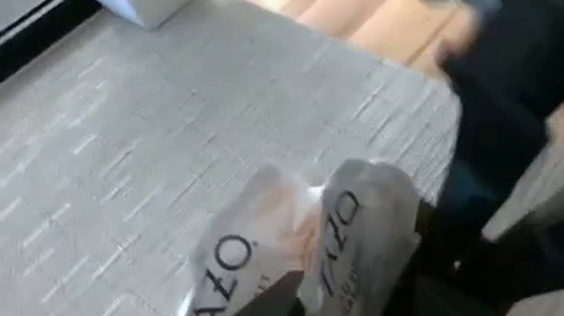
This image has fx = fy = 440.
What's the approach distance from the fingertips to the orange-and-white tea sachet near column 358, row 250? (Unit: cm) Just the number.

2.6

